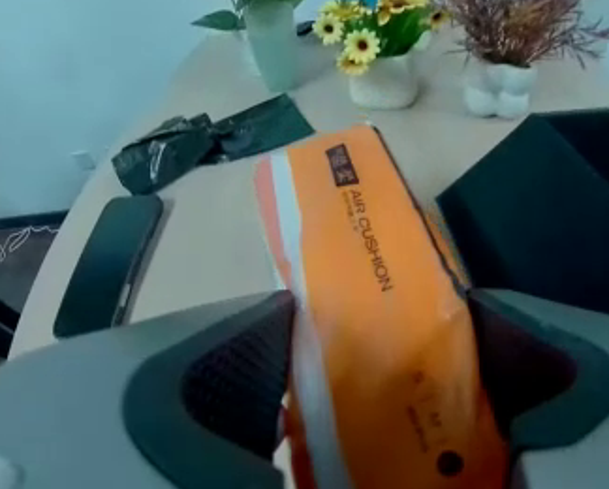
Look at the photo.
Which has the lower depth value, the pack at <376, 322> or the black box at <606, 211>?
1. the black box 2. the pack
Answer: 2
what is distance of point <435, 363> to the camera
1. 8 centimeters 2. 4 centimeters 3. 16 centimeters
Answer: 1
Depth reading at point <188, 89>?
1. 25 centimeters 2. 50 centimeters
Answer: 2
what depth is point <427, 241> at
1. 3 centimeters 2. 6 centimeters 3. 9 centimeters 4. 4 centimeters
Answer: 3
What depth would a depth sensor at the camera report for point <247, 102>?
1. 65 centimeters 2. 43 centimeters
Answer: 2
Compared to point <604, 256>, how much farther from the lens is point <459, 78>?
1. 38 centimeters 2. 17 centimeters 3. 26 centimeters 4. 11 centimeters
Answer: 3
